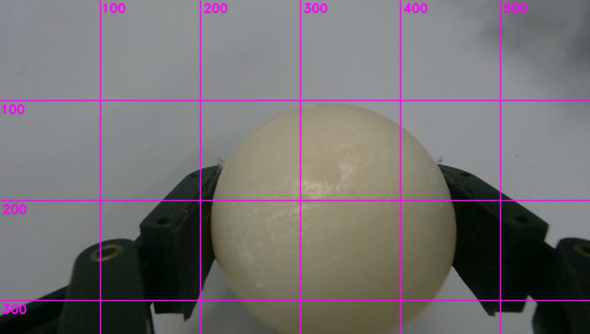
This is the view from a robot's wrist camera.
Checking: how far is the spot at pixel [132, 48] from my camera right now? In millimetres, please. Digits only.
162
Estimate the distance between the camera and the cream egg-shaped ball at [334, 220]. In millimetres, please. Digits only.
68
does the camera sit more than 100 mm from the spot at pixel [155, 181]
Yes.
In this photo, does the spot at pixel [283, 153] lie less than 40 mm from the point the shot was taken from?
No.
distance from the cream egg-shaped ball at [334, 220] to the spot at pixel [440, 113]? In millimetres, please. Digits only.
117
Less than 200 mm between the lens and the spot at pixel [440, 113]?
Yes.
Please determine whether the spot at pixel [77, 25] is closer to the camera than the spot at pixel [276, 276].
No.
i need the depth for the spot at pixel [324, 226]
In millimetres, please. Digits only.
68
